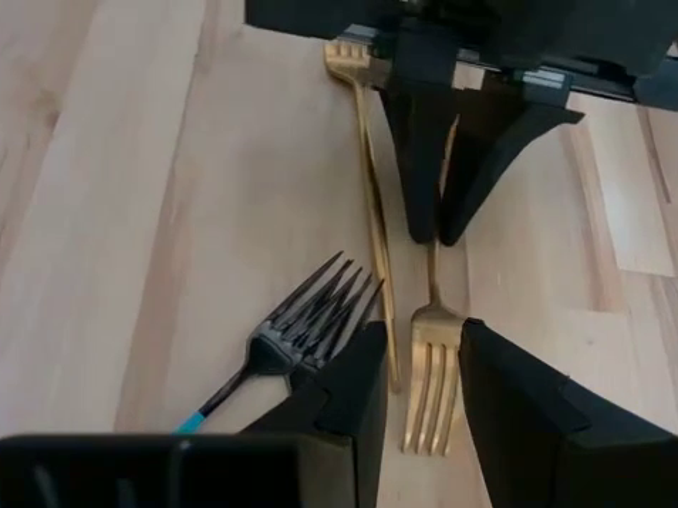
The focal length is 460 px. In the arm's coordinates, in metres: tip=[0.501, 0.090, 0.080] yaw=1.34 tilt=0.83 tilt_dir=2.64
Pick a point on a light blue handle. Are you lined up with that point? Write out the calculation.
Light blue handle: pixel (196, 420)
Going straight down, the gripper lands at: (350, 392)
Offset right in the image: about -0.056 m
Offset up in the image: about -0.013 m
Image right, in the arm's axes = (cos(yaw), sin(yaw)) = (cos(1.34), sin(1.34)) = (0.229, 0.973)
Image up, in the arm's axes = (-sin(yaw), cos(yaw)) = (-0.973, 0.229)
Move = offset right * image right + offset up * image up = -0.056 * (0.229, 0.973) + (-0.013) * (-0.973, 0.229) = (0.000, -0.057) m
Target = tip + move = (0.501, 0.090) + (0.000, -0.057) = (0.501, 0.033) m
Length of the move = sqrt(0.000^2 + (-0.057)^2) = 0.057 m
Lined up (within 0.02 m)? 0.057 >= 0.02, so no
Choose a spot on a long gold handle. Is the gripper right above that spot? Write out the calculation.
Long gold handle: pixel (374, 198)
Going straight down, the gripper lands at: (350, 392)
Offset right in the image: about 0.007 m
Offset up in the image: about 0.090 m
Image right, in the arm's axes = (cos(yaw), sin(yaw)) = (cos(1.34), sin(1.34)) = (0.229, 0.973)
Image up, in the arm's axes = (-sin(yaw), cos(yaw)) = (-0.973, 0.229)
Move = offset right * image right + offset up * image up = 0.007 * (0.229, 0.973) + 0.090 * (-0.973, 0.229) = (-0.086, 0.027) m
Target = tip + move = (0.501, 0.090) + (-0.086, 0.027) = (0.415, 0.117) m
Length of the move = sqrt((-0.086)^2 + 0.027^2) = 0.090 m
Lined up (within 0.02 m)? 0.090 >= 0.02, so no
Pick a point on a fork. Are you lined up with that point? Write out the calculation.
Fork: pixel (348, 61)
Going straight down, the gripper lands at: (350, 392)
Offset right in the image: about -0.010 m
Offset up in the image: about 0.169 m
Image right, in the arm's axes = (cos(yaw), sin(yaw)) = (cos(1.34), sin(1.34)) = (0.229, 0.973)
Image up, in the arm's axes = (-sin(yaw), cos(yaw)) = (-0.973, 0.229)
Move = offset right * image right + offset up * image up = -0.010 * (0.229, 0.973) + 0.169 * (-0.973, 0.229) = (-0.167, 0.029) m
Target = tip + move = (0.501, 0.090) + (-0.167, 0.029) = (0.334, 0.119) m
Length of the move = sqrt((-0.167)^2 + 0.029^2) = 0.169 m
Lined up (within 0.02 m)? 0.169 >= 0.02, so no
